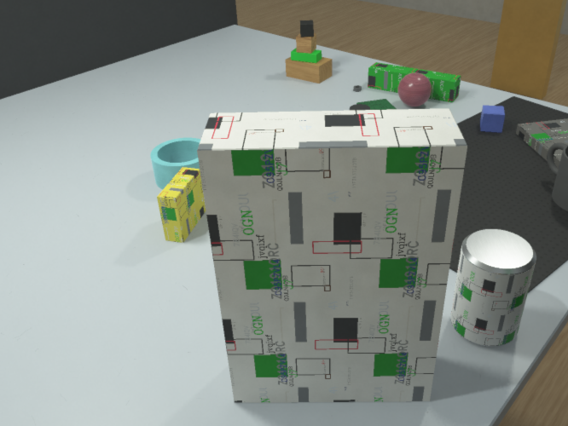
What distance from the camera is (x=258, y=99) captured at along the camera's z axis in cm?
120.5

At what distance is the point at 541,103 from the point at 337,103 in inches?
16.17

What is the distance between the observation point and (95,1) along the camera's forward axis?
133.8cm

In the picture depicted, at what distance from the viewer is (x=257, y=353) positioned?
0.53 meters

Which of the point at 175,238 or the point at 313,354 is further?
the point at 175,238

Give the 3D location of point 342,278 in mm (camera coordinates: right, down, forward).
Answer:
(49, 54, 474)

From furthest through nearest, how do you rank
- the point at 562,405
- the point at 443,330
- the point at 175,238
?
the point at 562,405 → the point at 175,238 → the point at 443,330

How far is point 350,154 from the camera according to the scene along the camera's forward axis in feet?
1.34

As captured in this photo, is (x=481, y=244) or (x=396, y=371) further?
(x=481, y=244)

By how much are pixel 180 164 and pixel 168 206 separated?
0.443ft

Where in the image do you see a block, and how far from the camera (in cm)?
(492, 118), 101.2 cm

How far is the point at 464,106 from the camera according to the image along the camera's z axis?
1.13 m

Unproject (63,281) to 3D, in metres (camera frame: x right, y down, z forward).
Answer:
(-0.282, 0.088, 0.741)

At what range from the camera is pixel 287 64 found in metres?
1.29

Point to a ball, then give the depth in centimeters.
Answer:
(414, 89), 109.6 centimeters

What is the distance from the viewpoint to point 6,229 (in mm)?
844

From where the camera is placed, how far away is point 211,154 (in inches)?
16.27

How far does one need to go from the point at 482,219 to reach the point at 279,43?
2.944 ft

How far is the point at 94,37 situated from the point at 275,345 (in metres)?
1.10
